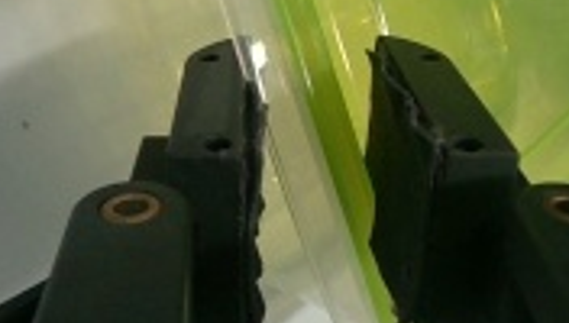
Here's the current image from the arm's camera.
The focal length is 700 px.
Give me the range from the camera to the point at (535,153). around 0.189m
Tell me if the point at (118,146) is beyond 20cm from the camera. no
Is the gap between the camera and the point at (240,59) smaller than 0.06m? no
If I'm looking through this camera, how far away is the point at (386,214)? around 0.090m
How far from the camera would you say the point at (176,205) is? around 0.070m
